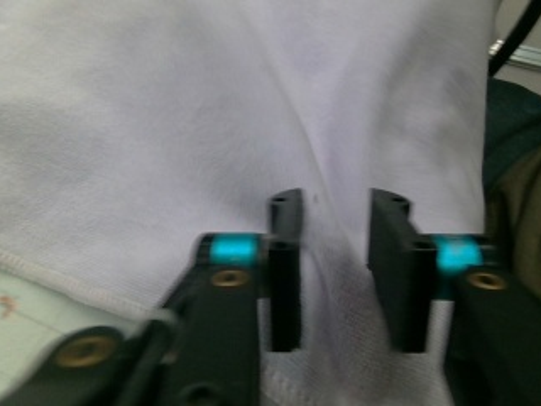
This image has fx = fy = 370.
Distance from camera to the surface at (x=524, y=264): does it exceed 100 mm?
yes
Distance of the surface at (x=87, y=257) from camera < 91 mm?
no
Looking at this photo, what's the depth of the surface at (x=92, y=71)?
207 mm
